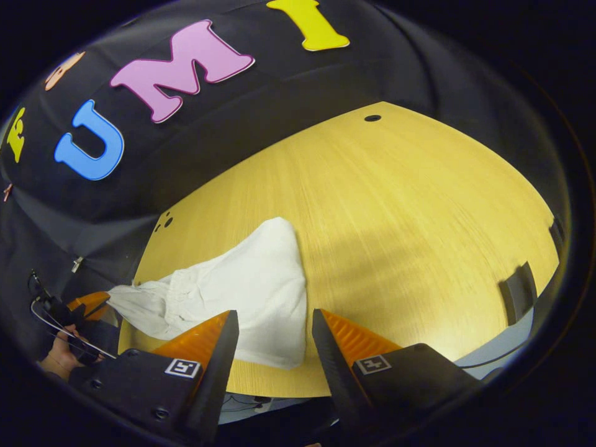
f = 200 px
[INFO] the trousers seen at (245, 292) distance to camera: 268 millimetres
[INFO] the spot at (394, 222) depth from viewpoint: 265 millimetres
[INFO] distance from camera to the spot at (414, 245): 227 millimetres
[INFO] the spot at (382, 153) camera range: 384 millimetres
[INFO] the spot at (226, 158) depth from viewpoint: 656 millimetres
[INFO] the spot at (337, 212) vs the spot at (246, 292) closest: The spot at (246, 292)
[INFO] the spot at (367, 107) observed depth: 590 millimetres
